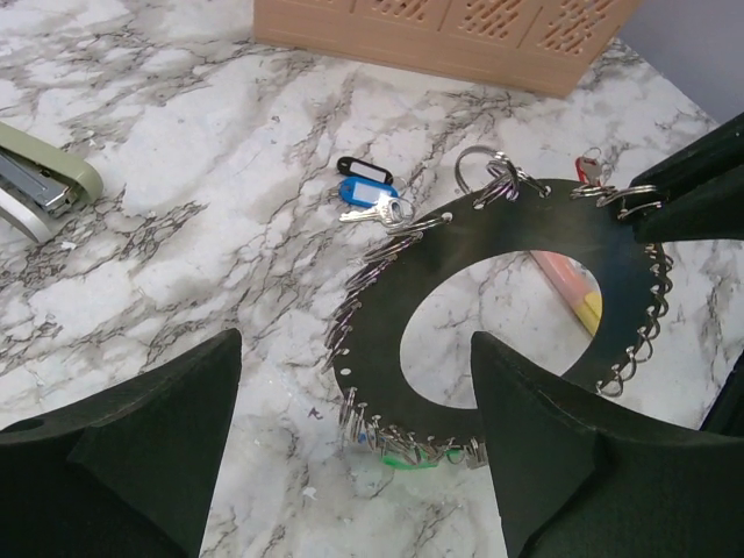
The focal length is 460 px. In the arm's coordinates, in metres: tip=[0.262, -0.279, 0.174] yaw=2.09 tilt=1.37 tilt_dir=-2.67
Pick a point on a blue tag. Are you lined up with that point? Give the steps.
Blue tag: pixel (363, 192)
Where the gripper would land if it went straight down: (338, 373)
Error right in the image ≈ 0.031 m
Error up in the image ≈ 0.183 m
Image right, in the arm's axes = (cos(yaw), sin(yaw)) = (cos(2.09), sin(2.09)) = (-0.496, 0.868)
Image up, in the arm's axes = (-sin(yaw), cos(yaw)) = (-0.868, -0.496)
Move = error right · image right + error up · image up = 0.031 · (-0.496, 0.868) + 0.183 · (-0.868, -0.496) = (-0.174, -0.064) m
New position = tip + move = (0.262, -0.279) + (-0.174, -0.064) = (0.088, -0.343) m
Distance to move = √((-0.174)² + (-0.064)²) = 0.185 m
Lined up (within 0.02 m)? 0.185 ≥ 0.02, so no
